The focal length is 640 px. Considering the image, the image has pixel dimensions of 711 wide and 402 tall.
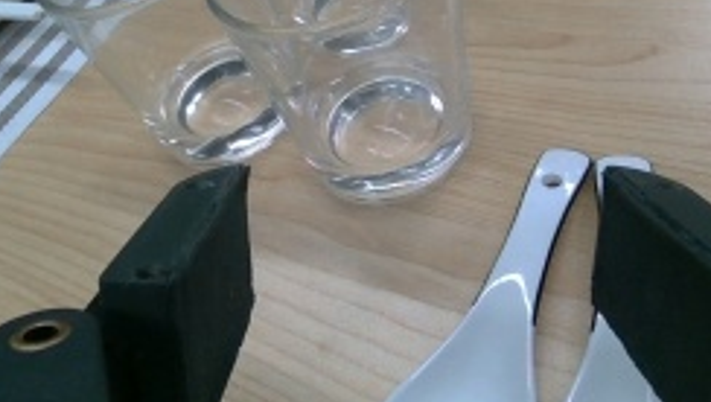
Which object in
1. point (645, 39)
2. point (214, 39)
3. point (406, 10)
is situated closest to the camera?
point (406, 10)

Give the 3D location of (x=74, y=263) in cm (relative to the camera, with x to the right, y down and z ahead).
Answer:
(-10.8, 2.4, 24.8)

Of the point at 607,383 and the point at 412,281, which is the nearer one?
the point at 607,383

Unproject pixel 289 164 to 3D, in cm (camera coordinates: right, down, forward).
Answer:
(-2.5, -1.4, 24.9)

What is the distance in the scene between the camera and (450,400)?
0.552ft

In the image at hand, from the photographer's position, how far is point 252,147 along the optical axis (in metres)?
0.256

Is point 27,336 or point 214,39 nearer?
point 27,336

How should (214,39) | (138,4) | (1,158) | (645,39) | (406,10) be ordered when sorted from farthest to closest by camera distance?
(1,158) > (645,39) > (214,39) > (138,4) > (406,10)

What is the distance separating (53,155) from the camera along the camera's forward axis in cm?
28.8

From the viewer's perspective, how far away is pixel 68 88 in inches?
12.46

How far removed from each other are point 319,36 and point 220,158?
0.364 feet

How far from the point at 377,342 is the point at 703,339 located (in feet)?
0.427

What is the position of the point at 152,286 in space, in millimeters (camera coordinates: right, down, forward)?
(-22, 9, 69)

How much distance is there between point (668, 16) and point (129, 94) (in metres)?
0.209

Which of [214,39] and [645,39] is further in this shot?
[645,39]

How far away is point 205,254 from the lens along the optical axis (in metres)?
0.079

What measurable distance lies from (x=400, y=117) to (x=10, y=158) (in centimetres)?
20.2

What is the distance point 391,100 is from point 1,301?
6.78 inches

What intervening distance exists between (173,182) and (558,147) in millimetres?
151

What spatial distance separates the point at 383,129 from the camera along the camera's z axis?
19.4 cm

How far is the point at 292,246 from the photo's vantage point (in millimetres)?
226

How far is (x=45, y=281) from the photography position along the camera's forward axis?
24.7cm

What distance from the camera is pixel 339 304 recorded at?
20.8cm
